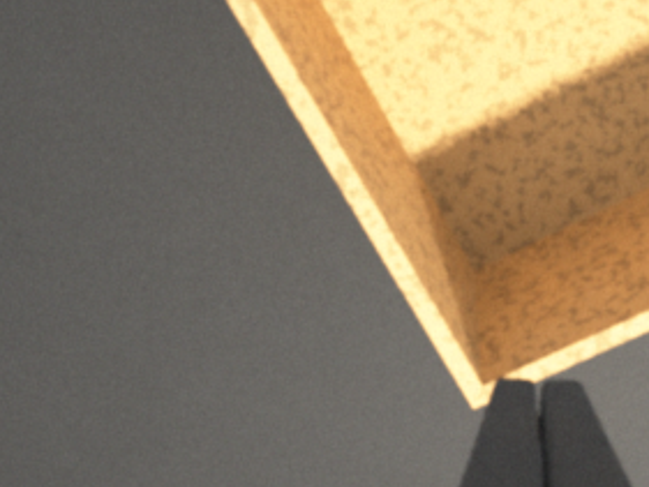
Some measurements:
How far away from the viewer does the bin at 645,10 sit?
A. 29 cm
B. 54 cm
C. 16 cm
A. 29 cm
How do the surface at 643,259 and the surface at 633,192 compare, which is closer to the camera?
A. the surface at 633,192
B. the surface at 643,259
B. the surface at 643,259
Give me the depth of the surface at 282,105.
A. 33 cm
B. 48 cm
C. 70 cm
A. 33 cm
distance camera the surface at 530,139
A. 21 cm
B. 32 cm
B. 32 cm
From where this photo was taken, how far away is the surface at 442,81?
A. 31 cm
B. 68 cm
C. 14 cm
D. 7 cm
A. 31 cm
